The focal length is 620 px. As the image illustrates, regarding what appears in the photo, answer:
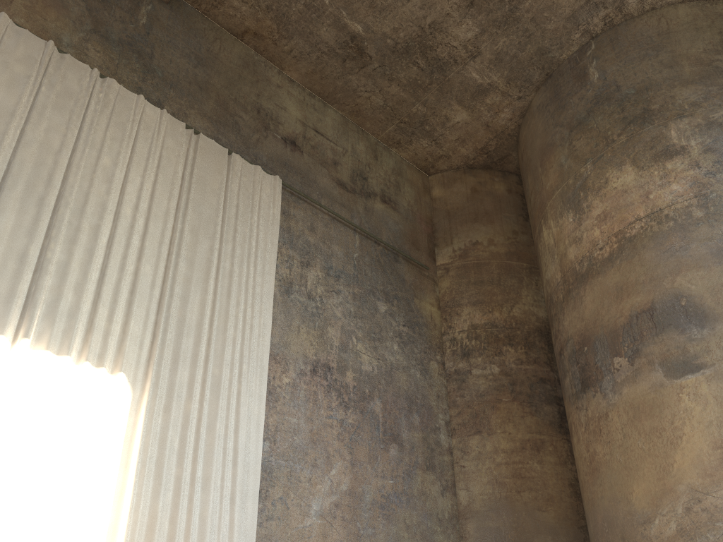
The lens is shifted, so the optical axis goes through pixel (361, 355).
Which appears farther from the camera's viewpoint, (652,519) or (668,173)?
(668,173)

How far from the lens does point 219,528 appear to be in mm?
7028

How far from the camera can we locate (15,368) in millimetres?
6125

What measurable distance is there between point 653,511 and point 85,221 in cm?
775

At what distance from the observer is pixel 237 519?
7.21m

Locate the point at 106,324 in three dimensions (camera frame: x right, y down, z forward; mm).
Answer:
(-2893, -340, 7051)

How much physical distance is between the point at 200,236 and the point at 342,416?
3275 mm

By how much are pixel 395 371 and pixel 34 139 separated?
615 centimetres

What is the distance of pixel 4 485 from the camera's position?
18.8ft

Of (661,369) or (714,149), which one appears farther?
(714,149)

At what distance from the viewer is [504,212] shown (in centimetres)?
1321

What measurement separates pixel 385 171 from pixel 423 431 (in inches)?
221

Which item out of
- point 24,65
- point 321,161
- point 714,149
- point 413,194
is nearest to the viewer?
point 24,65

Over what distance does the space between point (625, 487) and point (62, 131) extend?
8.49 m

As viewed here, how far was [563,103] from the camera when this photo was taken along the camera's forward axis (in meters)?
11.2

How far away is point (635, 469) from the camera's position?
8.10 meters

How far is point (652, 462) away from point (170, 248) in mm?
6776

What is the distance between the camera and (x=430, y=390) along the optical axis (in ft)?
36.0

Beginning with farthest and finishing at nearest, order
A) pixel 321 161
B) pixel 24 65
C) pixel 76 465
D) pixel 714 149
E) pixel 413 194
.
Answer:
pixel 413 194 → pixel 321 161 → pixel 714 149 → pixel 24 65 → pixel 76 465

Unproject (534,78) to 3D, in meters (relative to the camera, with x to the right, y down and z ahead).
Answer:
(3.30, -5.27, 11.82)

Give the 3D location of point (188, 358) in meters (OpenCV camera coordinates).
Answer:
(-2.13, 0.04, 7.63)

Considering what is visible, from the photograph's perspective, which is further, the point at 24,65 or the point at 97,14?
the point at 97,14

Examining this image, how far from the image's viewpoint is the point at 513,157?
13.5 m
